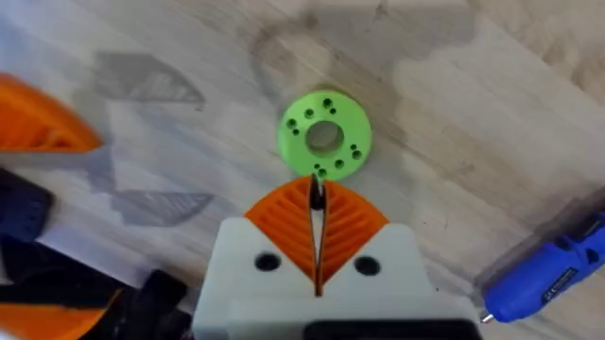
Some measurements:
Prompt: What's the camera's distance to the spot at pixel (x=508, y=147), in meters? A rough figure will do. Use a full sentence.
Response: The distance between the lens and the spot at pixel (x=508, y=147) is 0.35 meters.

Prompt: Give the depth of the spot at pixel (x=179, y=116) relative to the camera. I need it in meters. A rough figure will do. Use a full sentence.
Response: The spot at pixel (x=179, y=116) appears at a camera distance of 0.34 meters.

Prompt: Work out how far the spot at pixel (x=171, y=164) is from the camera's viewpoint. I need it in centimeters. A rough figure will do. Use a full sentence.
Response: In camera coordinates, the spot at pixel (x=171, y=164) has a depth of 36 centimeters.

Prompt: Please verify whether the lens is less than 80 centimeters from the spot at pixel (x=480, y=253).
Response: yes

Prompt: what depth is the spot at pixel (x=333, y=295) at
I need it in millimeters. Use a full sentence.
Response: From the viewpoint of this photo, the spot at pixel (x=333, y=295) is 104 millimeters away.

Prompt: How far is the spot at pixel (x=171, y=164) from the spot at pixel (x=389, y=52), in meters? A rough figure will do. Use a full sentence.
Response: Measured point to point, the spot at pixel (x=171, y=164) and the spot at pixel (x=389, y=52) are 0.24 meters apart.

